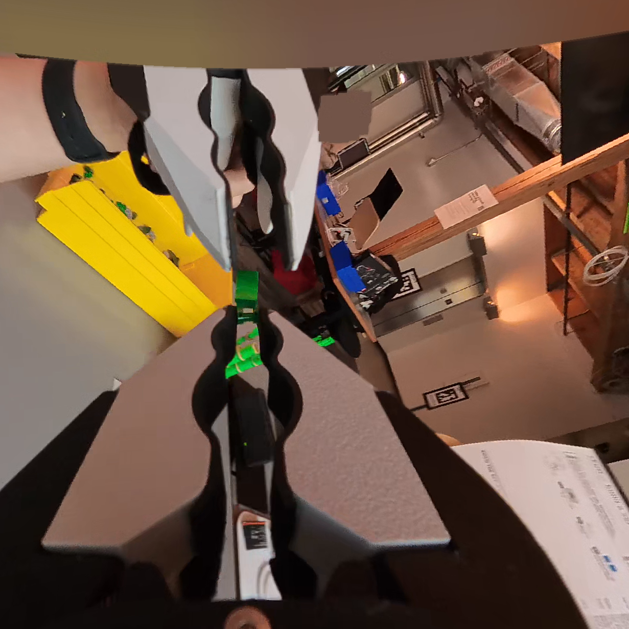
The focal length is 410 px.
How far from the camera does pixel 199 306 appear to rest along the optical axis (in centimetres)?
59.4

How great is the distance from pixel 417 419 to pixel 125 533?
2.40 inches

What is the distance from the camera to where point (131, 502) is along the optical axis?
0.06 metres

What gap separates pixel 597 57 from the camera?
298.4 cm

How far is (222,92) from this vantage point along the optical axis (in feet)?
0.66

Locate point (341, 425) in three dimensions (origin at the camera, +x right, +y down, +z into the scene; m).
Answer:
(0.005, 0.024, 0.086)

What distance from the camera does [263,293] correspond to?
11.230 ft

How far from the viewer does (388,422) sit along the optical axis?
8.8 centimetres

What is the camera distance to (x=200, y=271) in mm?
736

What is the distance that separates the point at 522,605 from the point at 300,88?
18.1cm

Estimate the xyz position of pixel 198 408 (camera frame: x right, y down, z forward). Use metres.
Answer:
(-0.026, 0.021, 0.088)

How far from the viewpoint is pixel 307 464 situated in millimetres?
76

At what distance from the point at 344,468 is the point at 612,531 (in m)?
0.67

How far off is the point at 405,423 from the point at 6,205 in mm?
528

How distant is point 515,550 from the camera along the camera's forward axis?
66mm

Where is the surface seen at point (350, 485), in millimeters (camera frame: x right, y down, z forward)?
(6, 31, 72)
